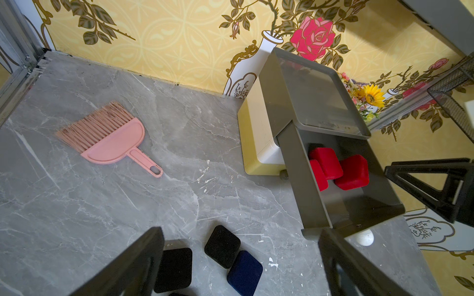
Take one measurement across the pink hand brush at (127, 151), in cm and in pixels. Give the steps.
Actual span ≈ 19.2 cm
Edges: (85, 117), (159, 177)
Span in the image = sqrt((159 - 85)^2 + (177 - 117)^2) = 95 px
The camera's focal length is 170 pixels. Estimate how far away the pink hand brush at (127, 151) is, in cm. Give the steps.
Distance from the camera = focal length * actual span / span in the image = 170 * 19.2 / 95 = 34.4 cm
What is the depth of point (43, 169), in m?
0.285
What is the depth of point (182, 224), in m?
0.328
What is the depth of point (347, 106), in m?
0.379
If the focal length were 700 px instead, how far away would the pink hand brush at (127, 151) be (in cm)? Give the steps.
Distance from the camera = focal length * actual span / span in the image = 700 * 19.2 / 95 = 141.5 cm
